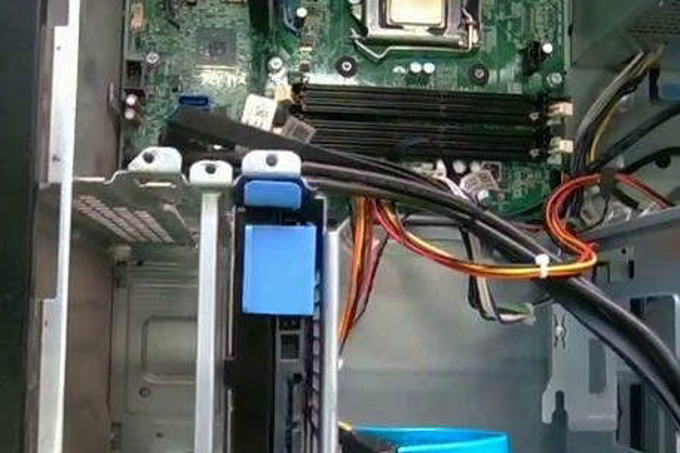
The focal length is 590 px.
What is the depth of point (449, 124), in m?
0.322
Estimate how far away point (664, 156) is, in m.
0.340
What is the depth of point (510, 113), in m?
0.322
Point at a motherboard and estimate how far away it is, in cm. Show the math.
Location: (403, 46)
Endpoints: (125, 63), (563, 74)
Span in the image = sqrt((563 - 125)**2 + (74 - 63)**2) = 438 px
True span ~ 24.2 cm
Depth = focal length * true span / span in the image = 590 * 24.2 / 438 = 32.6 cm
